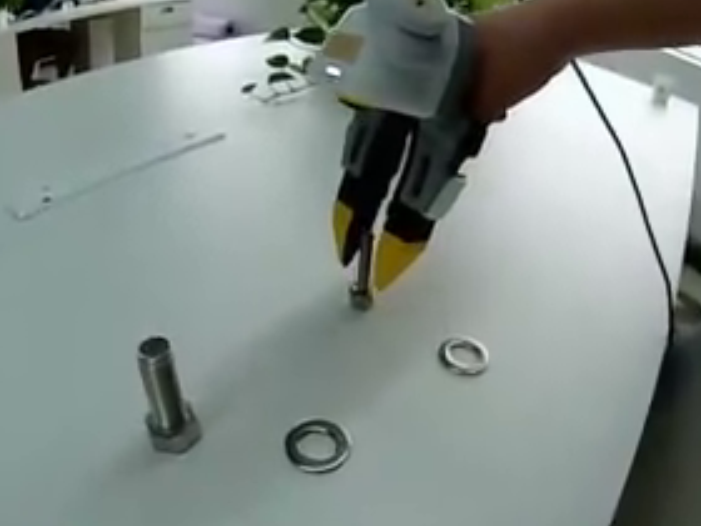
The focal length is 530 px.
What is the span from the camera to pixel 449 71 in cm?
26.3

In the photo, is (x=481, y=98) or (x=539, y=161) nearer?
(x=481, y=98)

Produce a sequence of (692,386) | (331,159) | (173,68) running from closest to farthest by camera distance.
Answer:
(692,386), (331,159), (173,68)

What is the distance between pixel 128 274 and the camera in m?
0.402

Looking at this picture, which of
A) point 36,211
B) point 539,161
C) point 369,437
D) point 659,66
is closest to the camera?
point 369,437

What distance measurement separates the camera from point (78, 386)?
0.967 ft

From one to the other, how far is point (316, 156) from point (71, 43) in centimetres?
308.4

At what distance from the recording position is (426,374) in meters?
0.333

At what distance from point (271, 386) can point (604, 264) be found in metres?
0.352

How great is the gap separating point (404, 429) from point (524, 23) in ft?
0.812

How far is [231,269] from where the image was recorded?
0.416 meters

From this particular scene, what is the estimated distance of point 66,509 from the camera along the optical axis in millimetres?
222

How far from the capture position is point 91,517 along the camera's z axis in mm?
221

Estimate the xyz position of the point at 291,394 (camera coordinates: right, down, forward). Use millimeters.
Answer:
(-35, 78, 308)

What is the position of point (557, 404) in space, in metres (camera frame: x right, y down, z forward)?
(0.135, 0.088, 0.317)

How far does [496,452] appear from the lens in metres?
0.283

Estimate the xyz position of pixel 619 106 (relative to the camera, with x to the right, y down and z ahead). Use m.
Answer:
(0.687, -0.419, 1.201)

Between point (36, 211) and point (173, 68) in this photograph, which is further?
point (173, 68)

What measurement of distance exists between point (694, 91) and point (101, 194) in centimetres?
257.5

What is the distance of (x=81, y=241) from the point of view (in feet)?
1.449

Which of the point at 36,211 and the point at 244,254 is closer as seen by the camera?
the point at 244,254

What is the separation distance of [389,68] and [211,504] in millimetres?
233

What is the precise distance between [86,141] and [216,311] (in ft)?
1.473
